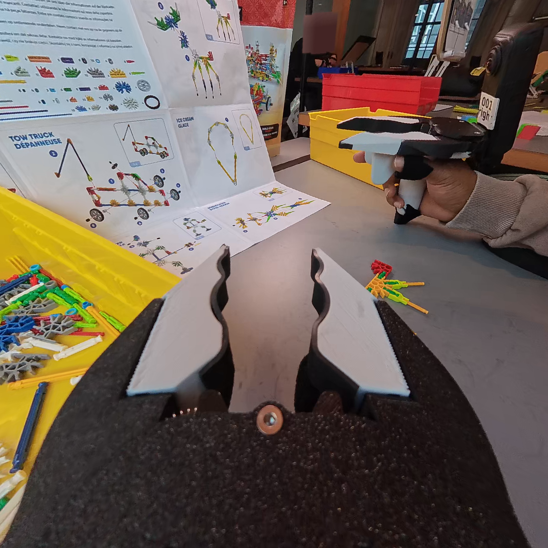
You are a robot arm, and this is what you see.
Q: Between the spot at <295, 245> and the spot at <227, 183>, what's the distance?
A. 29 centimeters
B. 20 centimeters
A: B
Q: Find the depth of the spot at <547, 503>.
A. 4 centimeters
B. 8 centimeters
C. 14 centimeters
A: C
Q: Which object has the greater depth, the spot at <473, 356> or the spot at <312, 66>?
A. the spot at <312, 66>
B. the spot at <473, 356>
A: A
